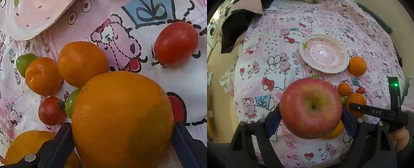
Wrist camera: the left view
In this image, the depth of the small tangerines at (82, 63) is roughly 13.3 cm.
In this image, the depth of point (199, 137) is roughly 10.4 cm.
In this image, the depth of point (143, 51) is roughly 13.6 cm.
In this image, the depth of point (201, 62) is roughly 10.9 cm.
